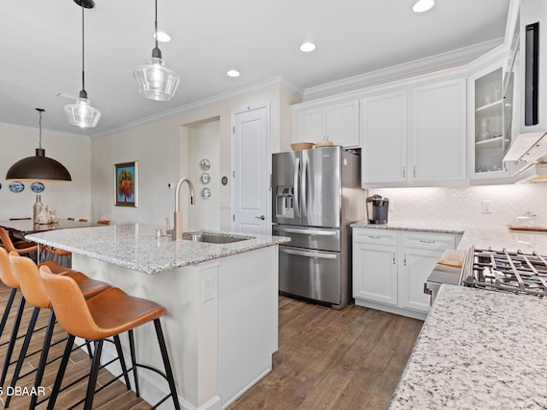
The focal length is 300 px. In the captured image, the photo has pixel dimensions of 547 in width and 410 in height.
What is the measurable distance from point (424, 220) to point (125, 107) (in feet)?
15.7

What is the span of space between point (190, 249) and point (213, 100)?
3.33 metres

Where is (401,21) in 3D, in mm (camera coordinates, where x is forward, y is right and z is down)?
(2536, 1099, -1578)

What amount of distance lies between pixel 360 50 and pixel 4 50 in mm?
3630

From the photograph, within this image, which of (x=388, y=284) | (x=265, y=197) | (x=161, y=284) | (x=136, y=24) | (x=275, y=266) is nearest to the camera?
(x=161, y=284)

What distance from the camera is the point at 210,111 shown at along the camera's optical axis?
452cm

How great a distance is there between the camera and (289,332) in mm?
2638

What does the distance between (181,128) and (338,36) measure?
3097mm

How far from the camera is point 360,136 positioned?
3.38 meters

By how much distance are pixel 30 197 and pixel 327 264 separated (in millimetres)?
6492

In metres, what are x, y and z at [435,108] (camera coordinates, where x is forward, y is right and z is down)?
(2.95, 1.62, -0.97)

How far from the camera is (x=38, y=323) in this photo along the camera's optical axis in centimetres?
282

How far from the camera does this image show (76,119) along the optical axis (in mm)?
2531

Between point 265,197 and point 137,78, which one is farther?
point 265,197

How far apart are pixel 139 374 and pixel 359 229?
2.37 m

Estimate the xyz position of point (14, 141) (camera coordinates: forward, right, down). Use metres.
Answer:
(6.01, -5.23, -1.28)

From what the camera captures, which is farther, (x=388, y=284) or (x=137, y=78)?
(x=388, y=284)

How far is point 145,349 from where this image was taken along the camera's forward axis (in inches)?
71.0

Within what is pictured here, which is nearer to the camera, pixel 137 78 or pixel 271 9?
pixel 137 78

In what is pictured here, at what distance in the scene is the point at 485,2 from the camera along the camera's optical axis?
2.28 meters

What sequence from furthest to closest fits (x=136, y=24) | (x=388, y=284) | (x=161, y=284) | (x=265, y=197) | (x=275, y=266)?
1. (x=265, y=197)
2. (x=388, y=284)
3. (x=136, y=24)
4. (x=275, y=266)
5. (x=161, y=284)

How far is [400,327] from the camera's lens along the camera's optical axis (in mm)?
2746

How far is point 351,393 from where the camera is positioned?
1.85 m
